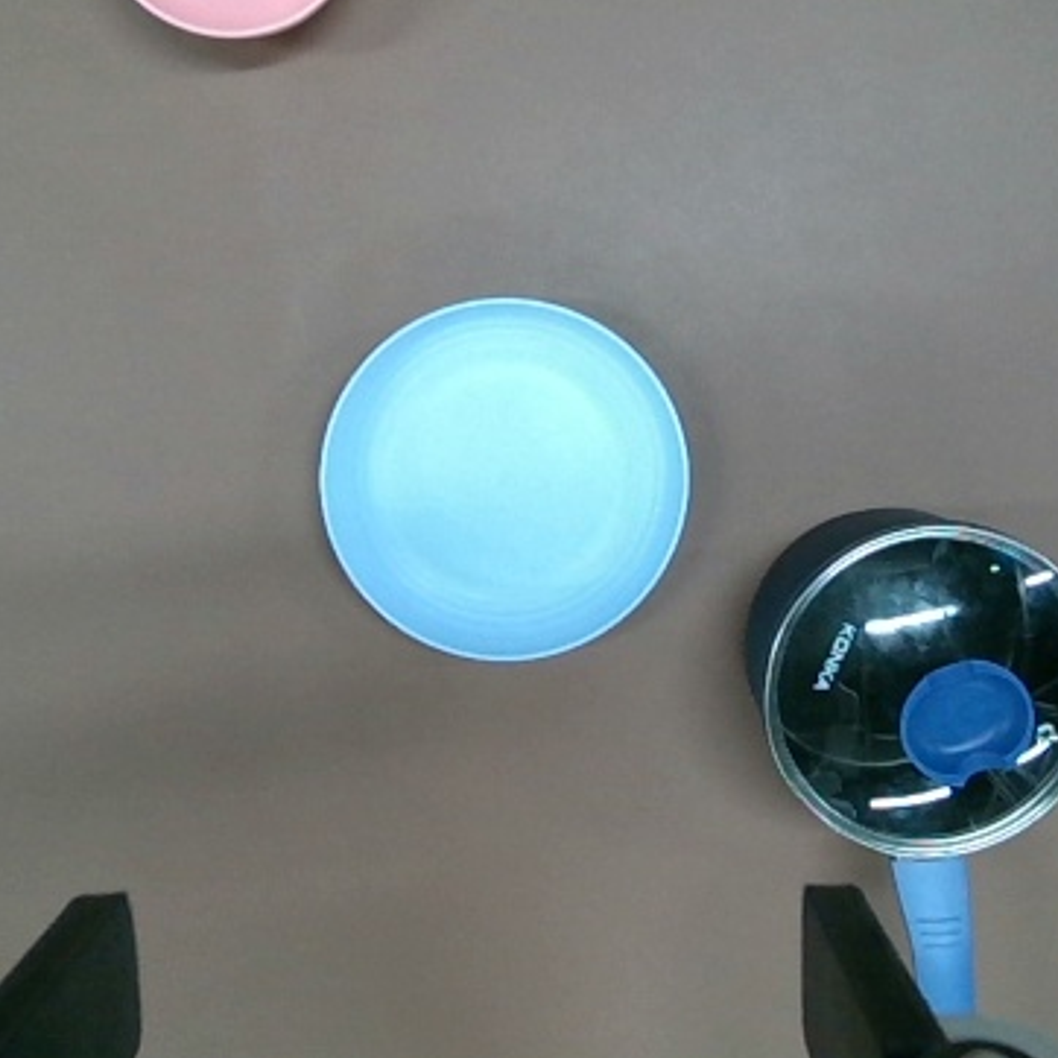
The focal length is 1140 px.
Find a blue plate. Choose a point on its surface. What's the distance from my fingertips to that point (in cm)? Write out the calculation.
Where the fingertips would meet: at (470, 910), depth ≈ 16.4 cm
Blue plate: at (504, 477), depth ≈ 63.7 cm
Forward = object depth − fingertip depth = 63.7 − 16.4 = 47.3 cm
Right of the fingertips ≈ -1.2 cm
Down from the fingertips ≈ -7.1 cm
Total distance = √(forward² + right² + down²) = √(47.3² + (-1.2)² + (-7.1)²) = 47.8 cm
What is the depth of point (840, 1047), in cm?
12.9
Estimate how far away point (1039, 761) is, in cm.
55.9
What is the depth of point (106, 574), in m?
0.649
